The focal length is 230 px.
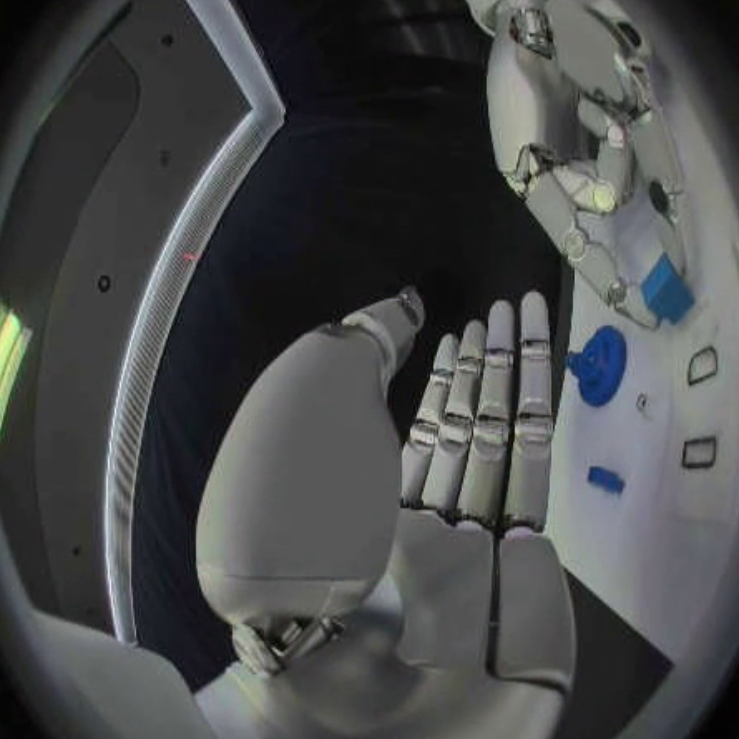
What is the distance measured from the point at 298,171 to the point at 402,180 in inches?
21.97

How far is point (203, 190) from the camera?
0.945 m

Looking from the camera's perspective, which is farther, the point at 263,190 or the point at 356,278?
the point at 263,190

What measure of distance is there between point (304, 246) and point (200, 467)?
0.751m

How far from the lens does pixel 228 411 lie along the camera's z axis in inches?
26.54

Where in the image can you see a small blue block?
(666, 286)

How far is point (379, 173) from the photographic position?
78.0cm

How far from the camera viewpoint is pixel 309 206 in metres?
0.825

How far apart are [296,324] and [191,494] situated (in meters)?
0.651

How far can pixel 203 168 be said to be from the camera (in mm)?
931

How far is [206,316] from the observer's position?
81.0 centimetres

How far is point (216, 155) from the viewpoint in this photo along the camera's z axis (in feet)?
3.189

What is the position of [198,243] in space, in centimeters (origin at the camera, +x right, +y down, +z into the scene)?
(-92.8, -55.2, 95.1)

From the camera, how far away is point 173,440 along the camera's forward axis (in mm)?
701

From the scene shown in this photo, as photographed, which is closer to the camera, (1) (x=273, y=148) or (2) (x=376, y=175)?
(2) (x=376, y=175)

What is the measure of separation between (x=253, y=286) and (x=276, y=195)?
440 mm

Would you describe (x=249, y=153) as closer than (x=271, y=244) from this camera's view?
No

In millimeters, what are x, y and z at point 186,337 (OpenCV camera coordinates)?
(-816, -117, 815)
